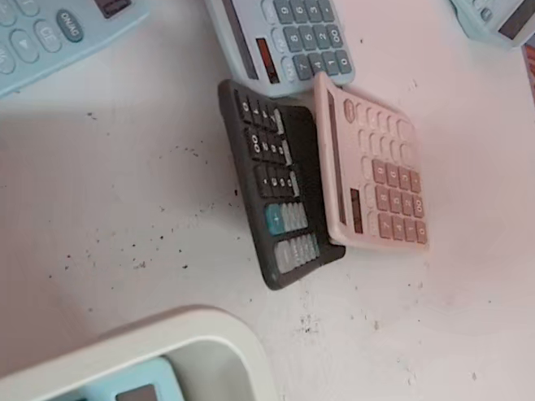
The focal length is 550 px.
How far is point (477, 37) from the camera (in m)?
0.59
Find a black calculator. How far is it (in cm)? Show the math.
Position in the image: (262, 155)
Edge pixels: (263, 98), (305, 274)
Size in pixels = sqrt((305 - 263)**2 + (274 - 98)**2) = 181 px
Physical size ~ 11.2 cm
Distance from the camera = focal length * physical size / size in pixels = 550 * 11.2 / 181 = 34.0 cm
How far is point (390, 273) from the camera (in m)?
0.47
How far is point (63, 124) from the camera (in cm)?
33.5
